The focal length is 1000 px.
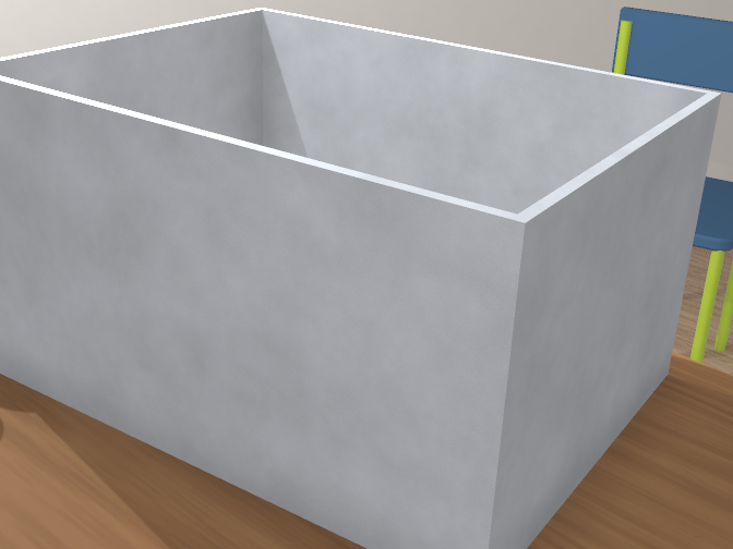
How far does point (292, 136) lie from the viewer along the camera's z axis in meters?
0.886

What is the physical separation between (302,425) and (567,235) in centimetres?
18.7

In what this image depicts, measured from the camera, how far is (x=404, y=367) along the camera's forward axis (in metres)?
0.510

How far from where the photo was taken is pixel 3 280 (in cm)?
68.8

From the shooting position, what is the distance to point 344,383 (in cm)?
53.9

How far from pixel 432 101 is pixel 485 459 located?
371 millimetres

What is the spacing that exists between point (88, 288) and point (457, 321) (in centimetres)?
26.8

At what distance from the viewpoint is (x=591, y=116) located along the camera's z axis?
719mm

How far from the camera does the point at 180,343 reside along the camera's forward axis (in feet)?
1.984

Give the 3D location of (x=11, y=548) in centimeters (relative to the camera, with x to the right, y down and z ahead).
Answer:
(-19.6, 15.2, 56.5)

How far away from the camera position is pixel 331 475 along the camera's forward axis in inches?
22.39

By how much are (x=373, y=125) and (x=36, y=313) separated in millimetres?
311

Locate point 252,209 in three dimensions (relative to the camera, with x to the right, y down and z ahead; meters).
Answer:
(-0.060, -0.034, 0.534)

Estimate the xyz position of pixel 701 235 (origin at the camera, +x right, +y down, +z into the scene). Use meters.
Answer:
(0.733, -0.085, 2.169)

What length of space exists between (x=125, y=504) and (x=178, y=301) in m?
0.126

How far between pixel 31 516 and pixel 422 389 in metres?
0.250

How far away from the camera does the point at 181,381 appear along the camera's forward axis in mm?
617

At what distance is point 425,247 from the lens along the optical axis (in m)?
0.477
